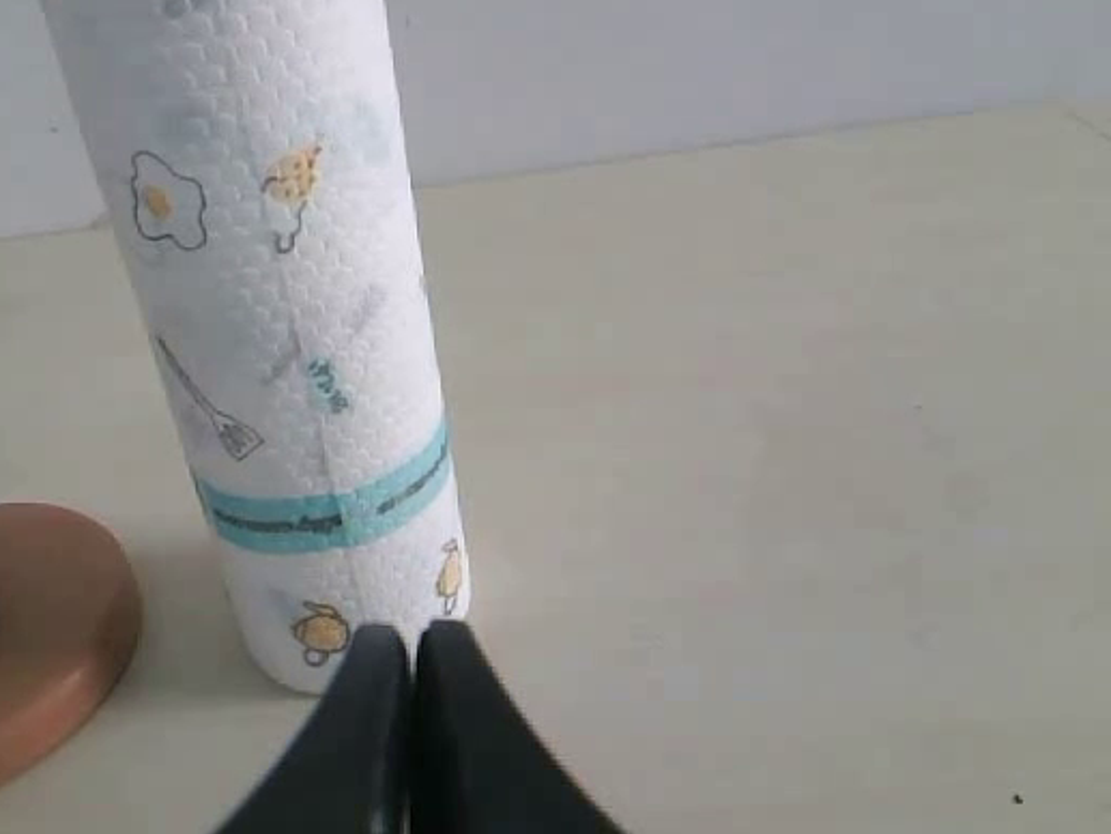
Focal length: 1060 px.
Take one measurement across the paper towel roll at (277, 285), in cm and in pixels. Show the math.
Real size: about 7.5 cm
Opposite edges: (148, 325), (415, 243)
Size in pixels = sqrt((415 - 148)^2 + (325 - 243)^2) = 279 px
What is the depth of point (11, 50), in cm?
63.7
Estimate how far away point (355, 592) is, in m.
0.322
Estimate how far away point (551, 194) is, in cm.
65.4
